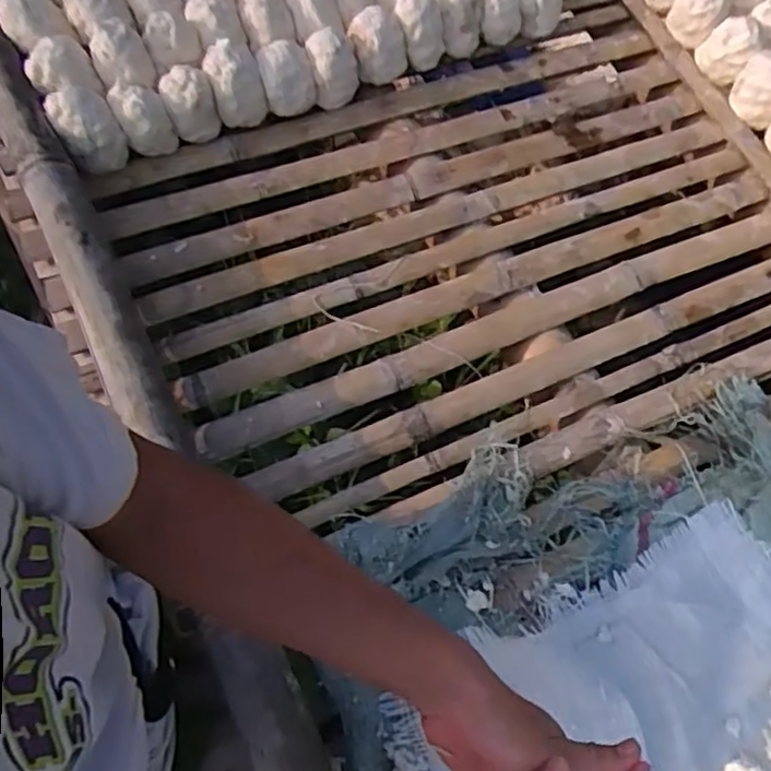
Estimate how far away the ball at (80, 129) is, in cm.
83.1
